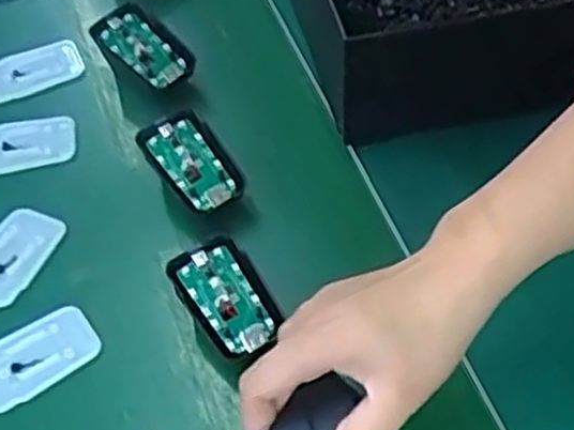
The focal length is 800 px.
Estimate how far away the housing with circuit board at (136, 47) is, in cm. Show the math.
Endpoints: (104, 17), (188, 79)
True size ≈ 7.4 cm
Apparent size = √((188 − 104)² + (79 − 17)²) = 104 px
Depth = focal length × true size ÷ apparent size = 800 × 7.4 ÷ 104 = 56.9 cm
